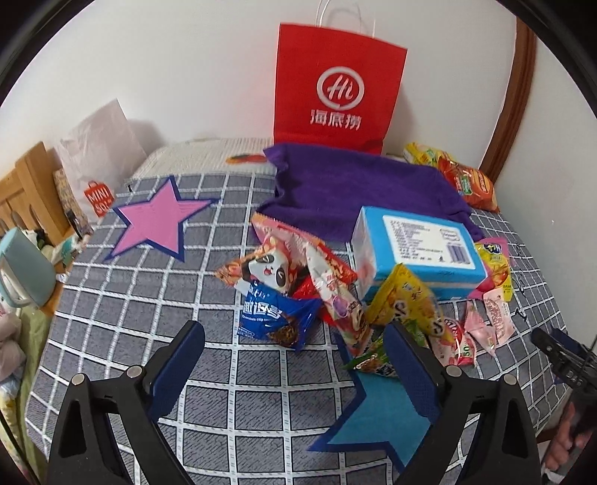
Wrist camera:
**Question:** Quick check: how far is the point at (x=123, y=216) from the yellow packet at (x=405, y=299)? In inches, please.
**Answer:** 15.1 in.

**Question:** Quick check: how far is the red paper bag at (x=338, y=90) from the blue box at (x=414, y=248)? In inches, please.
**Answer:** 12.0 in.

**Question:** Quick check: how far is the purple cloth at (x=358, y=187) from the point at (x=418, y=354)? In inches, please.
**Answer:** 13.2 in.

